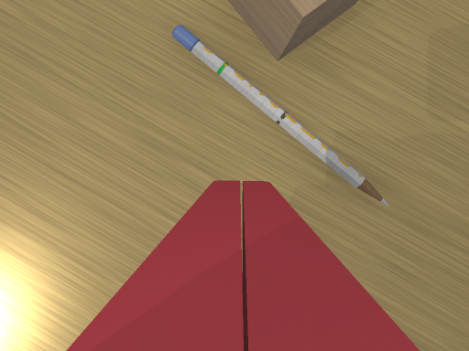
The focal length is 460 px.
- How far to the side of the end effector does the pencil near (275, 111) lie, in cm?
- Right 1.7 centimetres
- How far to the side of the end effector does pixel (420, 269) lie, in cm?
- Right 8.5 centimetres
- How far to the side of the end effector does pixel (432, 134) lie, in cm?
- Right 9.6 centimetres
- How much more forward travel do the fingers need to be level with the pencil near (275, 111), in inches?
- About 3.8 inches
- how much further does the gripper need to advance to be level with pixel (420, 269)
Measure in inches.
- About 2.2 inches
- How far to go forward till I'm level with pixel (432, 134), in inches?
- About 4.0 inches
